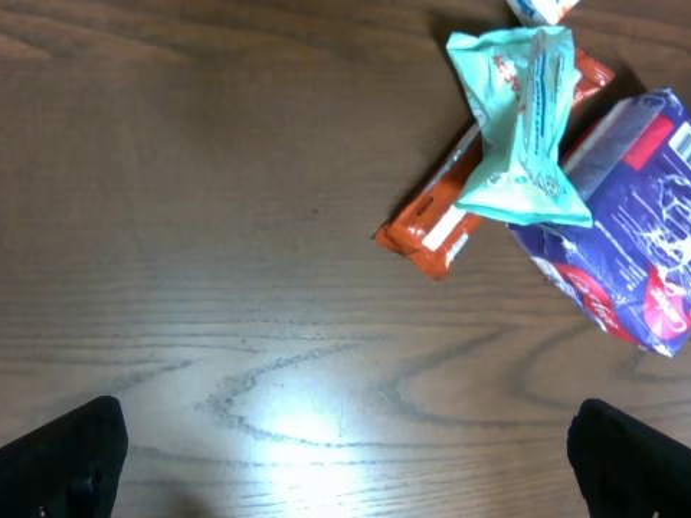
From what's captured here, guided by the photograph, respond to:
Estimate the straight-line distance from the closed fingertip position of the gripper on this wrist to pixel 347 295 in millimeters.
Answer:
213

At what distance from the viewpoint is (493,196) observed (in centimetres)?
25.9

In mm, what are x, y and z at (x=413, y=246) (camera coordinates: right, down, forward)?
(43, -8, 294)

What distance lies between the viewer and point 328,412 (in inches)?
12.40

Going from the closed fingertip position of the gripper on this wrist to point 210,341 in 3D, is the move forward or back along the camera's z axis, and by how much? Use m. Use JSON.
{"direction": "forward", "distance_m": 0.198}

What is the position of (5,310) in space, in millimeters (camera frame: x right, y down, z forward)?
(-198, 30, 268)

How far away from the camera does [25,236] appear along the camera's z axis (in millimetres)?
266

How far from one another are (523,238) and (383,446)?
6.82 inches

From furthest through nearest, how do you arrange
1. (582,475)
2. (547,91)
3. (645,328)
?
(645,328) > (547,91) > (582,475)

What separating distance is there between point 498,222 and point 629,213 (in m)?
0.079

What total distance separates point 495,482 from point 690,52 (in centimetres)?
34.4

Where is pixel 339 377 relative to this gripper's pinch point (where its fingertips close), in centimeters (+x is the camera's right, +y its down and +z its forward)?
(-0.3, 4.6, 21.8)

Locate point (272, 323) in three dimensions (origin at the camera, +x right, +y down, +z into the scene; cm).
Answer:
(-4.7, 4.1, 30.0)

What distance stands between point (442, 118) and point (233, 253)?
0.525 ft

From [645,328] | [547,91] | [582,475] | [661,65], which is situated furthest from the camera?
[661,65]

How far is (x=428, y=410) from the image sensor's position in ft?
1.080

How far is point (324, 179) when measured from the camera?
0.295 metres

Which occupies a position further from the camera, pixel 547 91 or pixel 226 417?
pixel 226 417

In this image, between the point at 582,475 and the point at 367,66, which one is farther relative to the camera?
the point at 367,66

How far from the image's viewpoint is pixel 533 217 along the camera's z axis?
0.877 ft

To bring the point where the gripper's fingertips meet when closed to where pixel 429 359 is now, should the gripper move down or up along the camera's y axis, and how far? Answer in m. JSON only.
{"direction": "down", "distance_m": 0.035}

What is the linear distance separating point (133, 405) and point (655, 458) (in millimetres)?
289

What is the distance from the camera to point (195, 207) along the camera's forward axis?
0.926ft

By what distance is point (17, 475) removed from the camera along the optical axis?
0.068 meters

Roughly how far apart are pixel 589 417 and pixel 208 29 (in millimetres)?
277

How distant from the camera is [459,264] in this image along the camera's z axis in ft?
1.052
